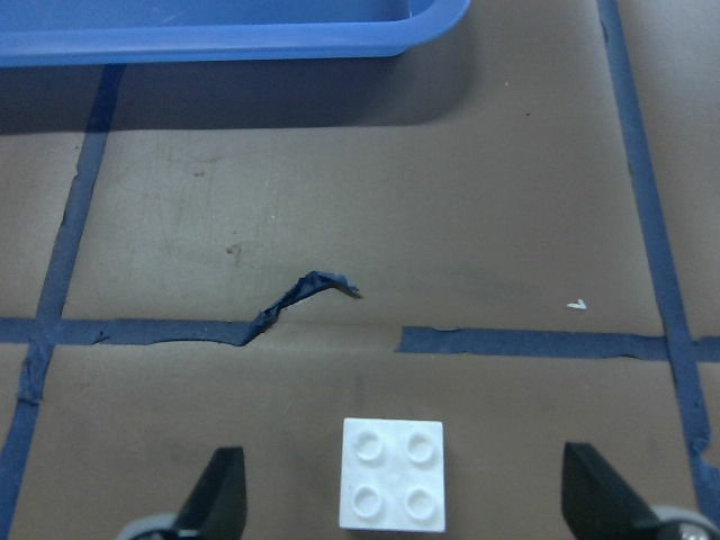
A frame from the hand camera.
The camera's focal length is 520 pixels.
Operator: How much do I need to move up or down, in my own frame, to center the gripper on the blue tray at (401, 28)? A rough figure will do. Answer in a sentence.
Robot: To line the gripper up with the blue tray in its own frame, it must move 149 mm up.
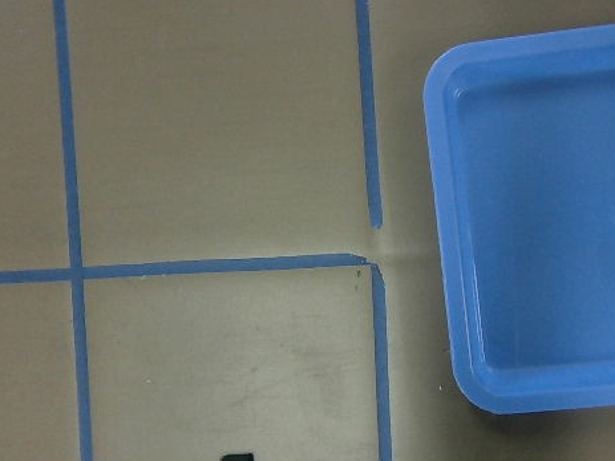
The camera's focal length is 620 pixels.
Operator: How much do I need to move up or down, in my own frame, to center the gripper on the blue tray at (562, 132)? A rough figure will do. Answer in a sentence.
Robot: To line the gripper up with the blue tray in its own frame, it must move 102 mm up.
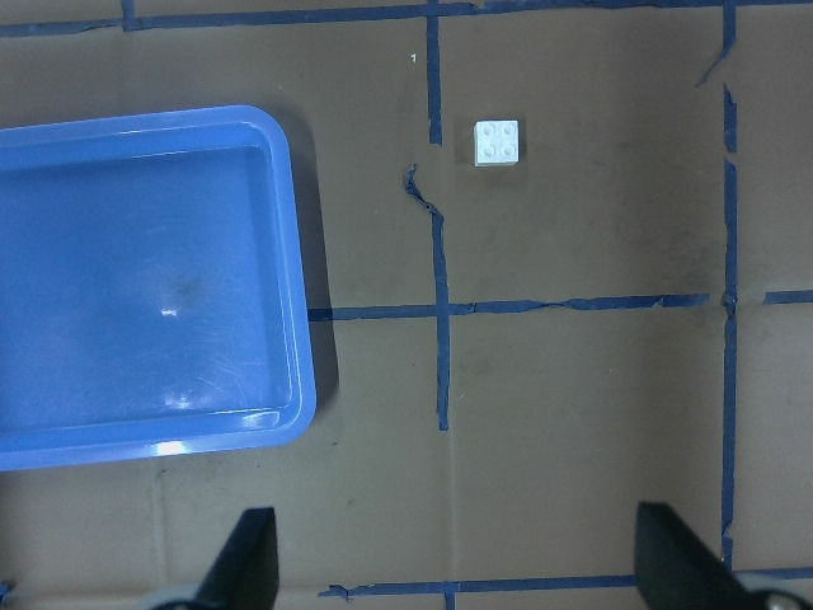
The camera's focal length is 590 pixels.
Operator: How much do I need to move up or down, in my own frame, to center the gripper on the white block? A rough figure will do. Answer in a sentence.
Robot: To line the gripper up with the white block in its own frame, it must move 154 mm up.
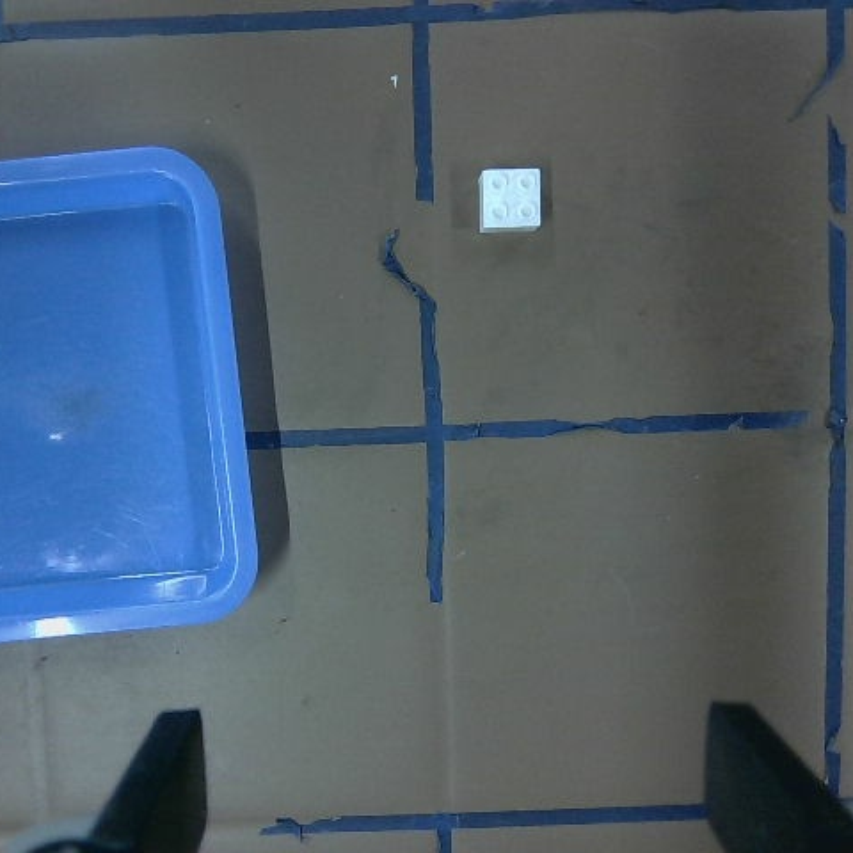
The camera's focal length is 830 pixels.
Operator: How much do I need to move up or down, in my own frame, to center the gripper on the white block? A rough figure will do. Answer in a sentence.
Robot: To line the gripper up with the white block in its own frame, it must move 154 mm up.
